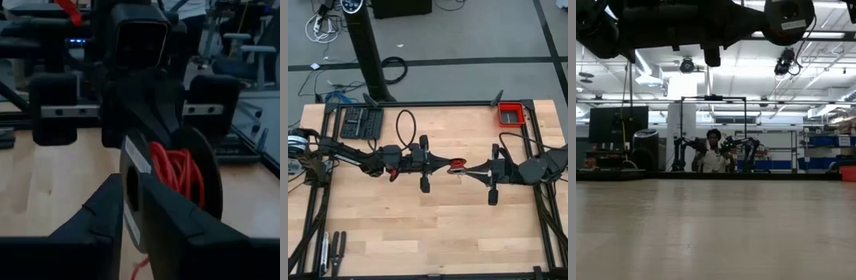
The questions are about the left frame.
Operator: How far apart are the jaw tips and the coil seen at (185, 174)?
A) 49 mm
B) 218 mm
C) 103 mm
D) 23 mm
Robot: A) 49 mm
